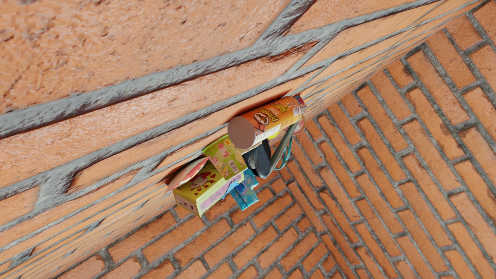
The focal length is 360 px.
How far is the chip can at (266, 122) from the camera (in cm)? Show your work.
Edges: (229, 138), (305, 103)
Physical size parallel to the image plane ≈ 20.0 cm
Size in pixels = √((305 - 229)² + (138 - 103)²) = 84 px
Distance = focal length × physical size / size in pixels = 360 × 20.0 / 84 = 85.7 cm
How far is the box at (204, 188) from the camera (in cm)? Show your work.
Edges: (192, 212), (242, 170)
Physical size parallel to the image plane ≈ 21.5 cm
Size in pixels = √((242 - 192)² + (212 - 170)²) = 65 px
Distance = focal length × physical size / size in pixels = 360 × 21.5 / 65 = 119.1 cm
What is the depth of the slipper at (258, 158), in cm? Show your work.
Edges: (265, 139), (265, 178)
Physical size parallel to the image plane ≈ 13.9 cm
Size in pixels = 178 - 139 = 39 px
Distance = focal length × physical size / size in pixels = 360 × 13.9 / 39 = 128.3 cm
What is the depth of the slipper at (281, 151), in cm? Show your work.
Edges: (297, 121), (267, 175)
Physical size parallel to the image plane ≈ 22.6 cm
Size in pixels = √((297 - 267)² + (175 - 121)²) = 62 px
Distance = focal length × physical size / size in pixels = 360 × 22.6 / 62 = 131.2 cm
